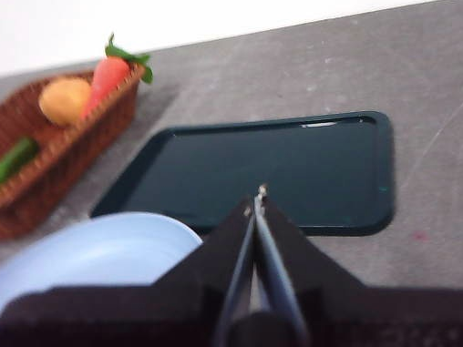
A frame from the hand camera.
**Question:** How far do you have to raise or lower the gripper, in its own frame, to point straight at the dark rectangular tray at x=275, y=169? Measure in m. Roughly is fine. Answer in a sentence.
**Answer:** The up/down move of the end effector in its own frame that lines it up with the dark rectangular tray at x=275, y=169 is 0.10 m down.

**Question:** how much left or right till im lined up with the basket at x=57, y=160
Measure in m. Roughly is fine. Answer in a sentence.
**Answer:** Measured left/right from the fingertips, the basket at x=57, y=160 sits 0.19 m left.

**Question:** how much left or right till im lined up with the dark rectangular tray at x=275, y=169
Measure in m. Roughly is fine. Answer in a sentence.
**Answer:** Measured left/right from the fingertips, the dark rectangular tray at x=275, y=169 sits 0.02 m right.

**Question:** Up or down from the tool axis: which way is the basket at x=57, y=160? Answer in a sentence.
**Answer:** In the gripper frame, pointing straight at the basket at x=57, y=160 requires the gripper to move down.

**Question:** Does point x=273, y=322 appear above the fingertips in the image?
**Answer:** No.

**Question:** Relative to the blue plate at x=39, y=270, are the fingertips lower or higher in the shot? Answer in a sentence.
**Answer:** In the shot, the fingertips appear higher than the blue plate at x=39, y=270.

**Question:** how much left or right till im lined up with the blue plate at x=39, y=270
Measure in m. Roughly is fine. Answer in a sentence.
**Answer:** Measured left/right from the fingertips, the blue plate at x=39, y=270 sits 0.17 m left.

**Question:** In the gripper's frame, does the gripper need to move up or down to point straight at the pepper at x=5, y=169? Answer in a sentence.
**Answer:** For pointing at the pepper at x=5, y=169, the required vertical shift in the tool frame is down.

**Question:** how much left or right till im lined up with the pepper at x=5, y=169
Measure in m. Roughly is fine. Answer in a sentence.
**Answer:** Measured left/right from the fingertips, the pepper at x=5, y=169 sits 0.26 m left.

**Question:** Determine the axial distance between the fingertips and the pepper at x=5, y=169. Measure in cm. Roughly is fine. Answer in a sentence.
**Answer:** Moving straight along its axis, the tool tip reaches the level of the pepper at x=5, y=169 after 28 cm.

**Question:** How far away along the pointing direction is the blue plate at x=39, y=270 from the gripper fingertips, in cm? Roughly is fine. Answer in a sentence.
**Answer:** The forward distance from the fingertips along the approach axis to the blue plate at x=39, y=270 is 16 cm.

